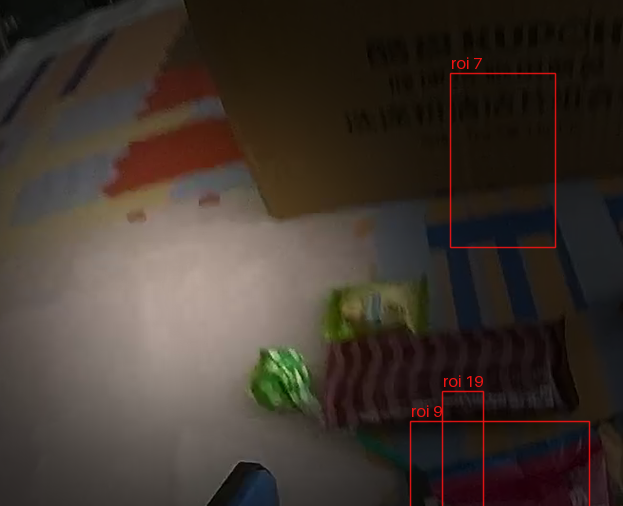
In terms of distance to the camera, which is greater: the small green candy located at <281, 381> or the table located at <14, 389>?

The table

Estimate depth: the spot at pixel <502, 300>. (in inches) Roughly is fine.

9 in

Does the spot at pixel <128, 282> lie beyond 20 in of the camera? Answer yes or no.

No

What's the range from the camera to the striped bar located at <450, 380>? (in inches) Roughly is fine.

8 in

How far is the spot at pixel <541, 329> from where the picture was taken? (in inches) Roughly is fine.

8 in

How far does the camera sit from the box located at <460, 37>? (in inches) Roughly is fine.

8 in

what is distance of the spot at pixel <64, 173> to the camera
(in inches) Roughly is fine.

16 in

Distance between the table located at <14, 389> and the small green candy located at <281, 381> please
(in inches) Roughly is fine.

7 in

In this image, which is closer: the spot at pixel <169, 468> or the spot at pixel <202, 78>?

The spot at pixel <169, 468>

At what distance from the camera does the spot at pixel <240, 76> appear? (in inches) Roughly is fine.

9 in

